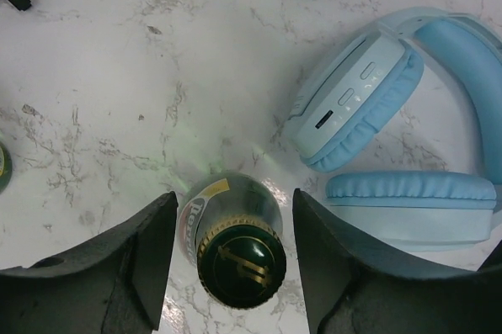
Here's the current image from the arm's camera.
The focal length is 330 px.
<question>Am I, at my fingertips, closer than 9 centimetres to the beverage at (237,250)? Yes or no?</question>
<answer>Yes.</answer>
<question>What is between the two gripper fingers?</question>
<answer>a bottle with a green cap</answer>
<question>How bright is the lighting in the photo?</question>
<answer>The lighting is fairly dim, with darker areas towards the edges.</answer>
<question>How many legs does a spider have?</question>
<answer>A spider has eight legs.</answer>
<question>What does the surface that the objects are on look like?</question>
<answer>white marble with grey veins</answer>
